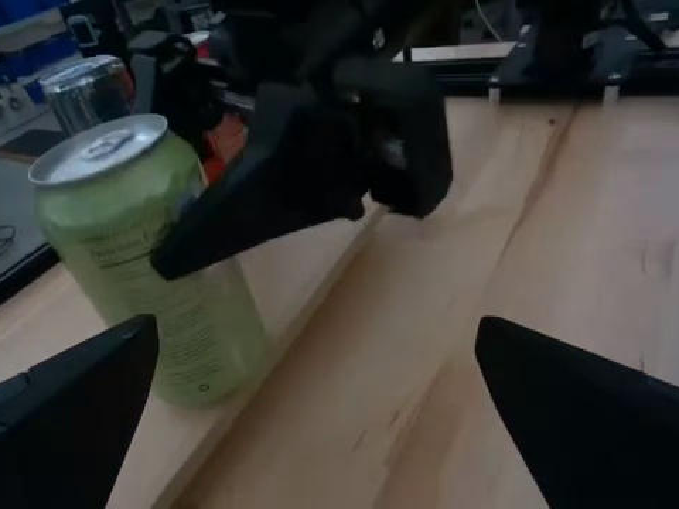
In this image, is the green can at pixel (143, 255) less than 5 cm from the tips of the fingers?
no
